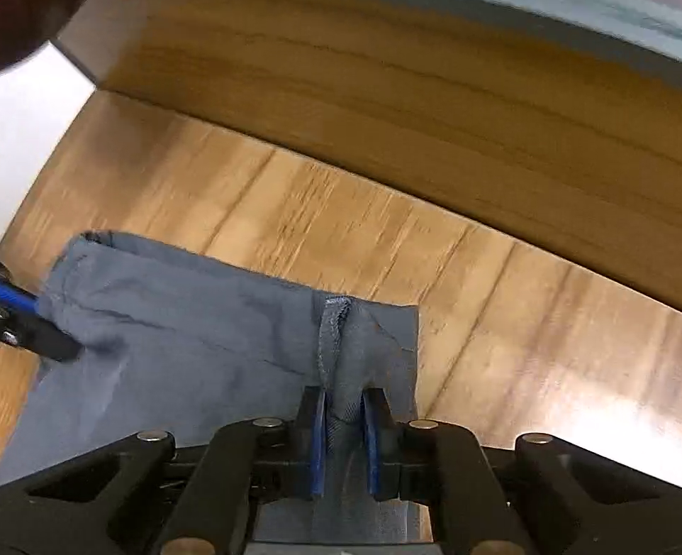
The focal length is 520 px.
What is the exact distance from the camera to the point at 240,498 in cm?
6.8

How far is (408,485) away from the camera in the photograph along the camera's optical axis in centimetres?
9.2

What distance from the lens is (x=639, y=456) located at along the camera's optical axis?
16.6 centimetres

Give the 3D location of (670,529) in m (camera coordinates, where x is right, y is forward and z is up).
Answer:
(0.045, 0.055, -0.034)

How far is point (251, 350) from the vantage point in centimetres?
19.0

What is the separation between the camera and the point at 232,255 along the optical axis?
24.5 cm

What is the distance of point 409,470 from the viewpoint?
9.1 cm

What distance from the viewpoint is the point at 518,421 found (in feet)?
0.609

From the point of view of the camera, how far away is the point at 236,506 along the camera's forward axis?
0.217 feet

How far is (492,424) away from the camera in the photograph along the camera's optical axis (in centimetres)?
18.7

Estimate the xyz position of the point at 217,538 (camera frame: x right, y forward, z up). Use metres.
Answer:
(-0.015, 0.059, -0.033)

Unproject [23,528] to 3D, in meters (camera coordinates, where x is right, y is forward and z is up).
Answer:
(-0.041, 0.053, -0.033)
